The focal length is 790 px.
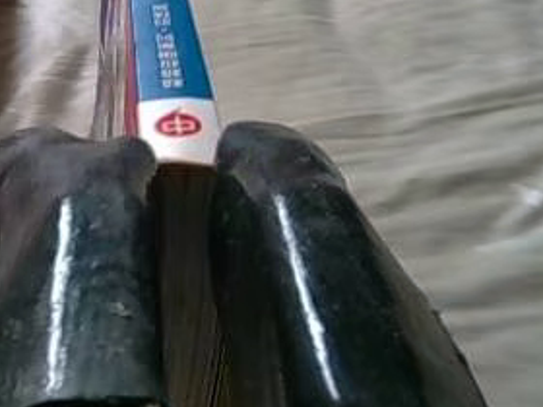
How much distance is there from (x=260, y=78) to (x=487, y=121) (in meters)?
0.143

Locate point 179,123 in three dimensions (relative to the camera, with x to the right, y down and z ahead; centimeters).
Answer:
(-1.3, -1.1, 10.4)

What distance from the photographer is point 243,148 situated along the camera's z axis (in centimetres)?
8.6

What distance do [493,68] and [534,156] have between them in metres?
0.075

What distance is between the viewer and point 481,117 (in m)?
0.485

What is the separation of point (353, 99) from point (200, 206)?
0.414m

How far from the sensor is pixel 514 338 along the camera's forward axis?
0.395 m

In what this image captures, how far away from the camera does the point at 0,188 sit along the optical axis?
0.275 ft

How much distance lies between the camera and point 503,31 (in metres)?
0.532

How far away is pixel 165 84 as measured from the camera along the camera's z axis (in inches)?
4.38

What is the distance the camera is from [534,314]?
1.320 ft

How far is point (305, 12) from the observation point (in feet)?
1.821

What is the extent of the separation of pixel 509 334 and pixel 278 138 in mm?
335

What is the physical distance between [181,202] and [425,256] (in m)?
0.343

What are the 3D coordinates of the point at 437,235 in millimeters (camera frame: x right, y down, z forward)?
(86, 16, 434)

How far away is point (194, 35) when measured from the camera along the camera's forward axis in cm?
12.5

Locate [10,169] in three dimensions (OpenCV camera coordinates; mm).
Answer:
(-30, -4, 86)

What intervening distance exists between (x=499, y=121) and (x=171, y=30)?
38.8cm
